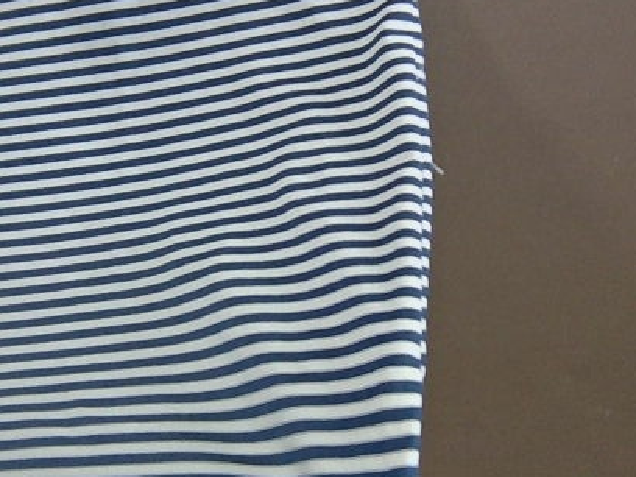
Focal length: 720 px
Distance of the point at column 390, row 10 from the lens? I need it in mm. Answer in JSON.
=> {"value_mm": 244}
Straight-line distance, the point at column 7, row 117 to the point at column 253, row 56? I need it in mm. Answer in JSON.
=> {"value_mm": 96}
Which one's further back, the point at column 253, row 56 or the point at column 390, row 211? Answer in JSON.
=> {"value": "point at column 253, row 56"}
How far away from the viewer does the point at column 66, row 265 sit? I need it in mm. Answer in JSON.
=> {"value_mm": 254}
I want the one farther from the camera, the point at column 194, row 356 or the point at column 7, row 117. Answer in JSON.
=> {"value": "point at column 7, row 117"}
What distance is the point at column 360, row 462 from the camera at? I need it in mm. Answer in JSON.
=> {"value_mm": 190}
